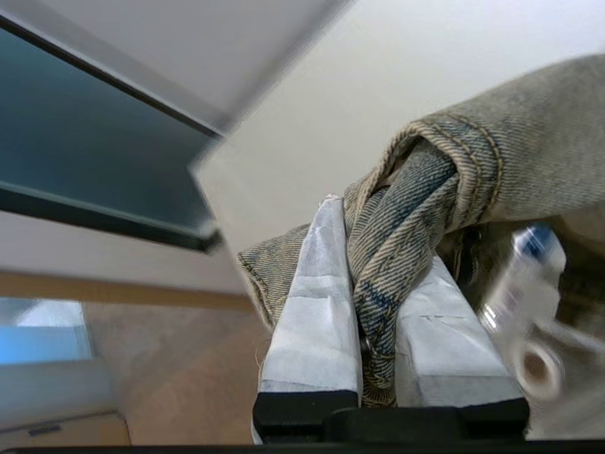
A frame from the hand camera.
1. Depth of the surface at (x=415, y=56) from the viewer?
0.549 metres
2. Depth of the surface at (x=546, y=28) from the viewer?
0.460 metres
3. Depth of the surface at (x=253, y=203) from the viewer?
0.654 metres
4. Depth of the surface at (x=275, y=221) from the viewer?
0.621 metres
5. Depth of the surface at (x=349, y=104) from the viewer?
0.592 metres
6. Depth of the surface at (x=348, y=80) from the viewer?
0.603 metres
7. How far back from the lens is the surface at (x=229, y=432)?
1.335 metres
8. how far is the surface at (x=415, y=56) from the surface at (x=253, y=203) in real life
0.318 metres
